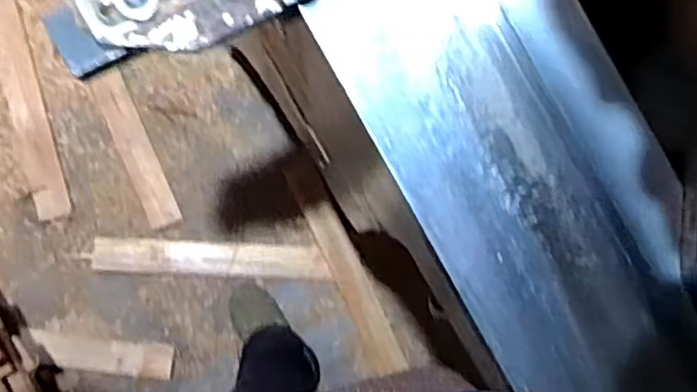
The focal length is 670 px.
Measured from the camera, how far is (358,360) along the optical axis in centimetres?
129.5

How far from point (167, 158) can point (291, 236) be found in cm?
28.4

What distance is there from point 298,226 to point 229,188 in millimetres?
156

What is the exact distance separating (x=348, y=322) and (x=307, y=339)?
0.313ft

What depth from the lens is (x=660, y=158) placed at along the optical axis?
21.26 inches

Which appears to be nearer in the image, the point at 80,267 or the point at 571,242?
the point at 571,242

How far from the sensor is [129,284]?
1281 millimetres

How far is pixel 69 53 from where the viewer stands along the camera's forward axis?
1.682 ft

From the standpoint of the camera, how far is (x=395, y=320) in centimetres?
132.7

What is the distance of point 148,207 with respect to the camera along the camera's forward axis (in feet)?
4.247

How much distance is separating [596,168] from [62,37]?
431 millimetres

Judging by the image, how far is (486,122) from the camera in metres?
0.551

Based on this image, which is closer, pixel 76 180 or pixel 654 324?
pixel 654 324

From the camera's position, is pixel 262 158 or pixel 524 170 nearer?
pixel 524 170

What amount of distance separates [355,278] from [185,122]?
453 millimetres

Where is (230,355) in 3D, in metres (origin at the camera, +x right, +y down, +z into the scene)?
(-0.228, 0.309, 1.303)

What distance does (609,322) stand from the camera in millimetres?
543

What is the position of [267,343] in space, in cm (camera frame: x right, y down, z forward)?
(-14.8, 26.9, 122.8)

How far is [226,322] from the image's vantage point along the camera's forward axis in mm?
1311

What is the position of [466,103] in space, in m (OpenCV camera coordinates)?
(0.097, -0.076, 0.551)

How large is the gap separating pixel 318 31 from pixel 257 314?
0.857 meters
